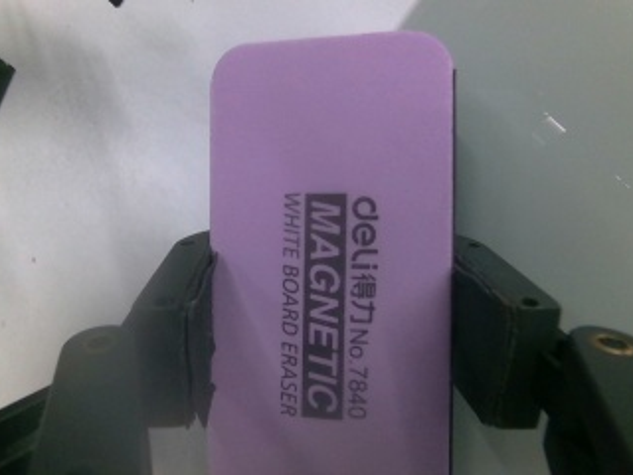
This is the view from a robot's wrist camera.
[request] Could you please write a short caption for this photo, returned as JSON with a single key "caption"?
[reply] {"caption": "A purple Deli magnetic whiteboard eraser between the dark fingers of a gripper"}
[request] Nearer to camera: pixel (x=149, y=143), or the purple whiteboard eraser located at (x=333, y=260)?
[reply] purple whiteboard eraser located at (x=333, y=260)
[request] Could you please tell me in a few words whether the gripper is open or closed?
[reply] Closed around an object
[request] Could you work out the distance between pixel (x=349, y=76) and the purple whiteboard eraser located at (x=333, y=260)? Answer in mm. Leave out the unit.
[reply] 34
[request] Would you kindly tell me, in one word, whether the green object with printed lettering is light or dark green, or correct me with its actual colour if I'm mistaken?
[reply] Purple
